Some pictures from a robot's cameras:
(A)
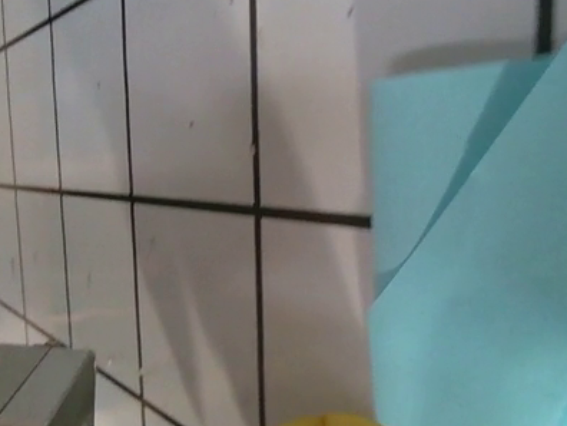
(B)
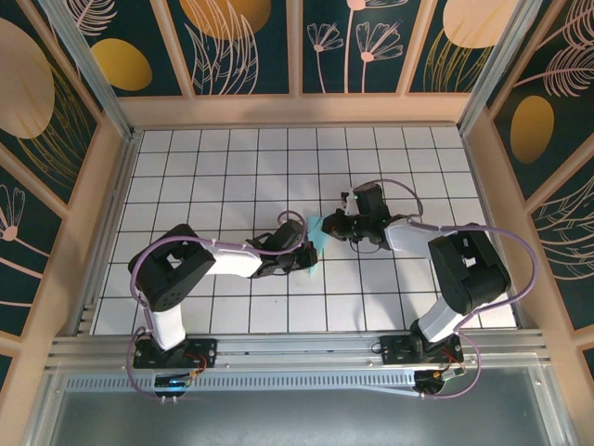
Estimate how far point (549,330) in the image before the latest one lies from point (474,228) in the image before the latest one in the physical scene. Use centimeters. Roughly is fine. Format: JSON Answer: {"answer_cm": 3}
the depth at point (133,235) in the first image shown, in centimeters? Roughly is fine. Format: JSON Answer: {"answer_cm": 27}
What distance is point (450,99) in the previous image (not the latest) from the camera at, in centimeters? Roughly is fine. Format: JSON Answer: {"answer_cm": 13}
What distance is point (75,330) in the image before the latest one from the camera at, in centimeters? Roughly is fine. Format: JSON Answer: {"answer_cm": 35}
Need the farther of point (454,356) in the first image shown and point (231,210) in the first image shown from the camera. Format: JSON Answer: {"answer": "point (231,210) in the first image shown"}
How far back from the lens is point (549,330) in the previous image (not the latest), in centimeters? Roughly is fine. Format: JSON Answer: {"answer_cm": 12}
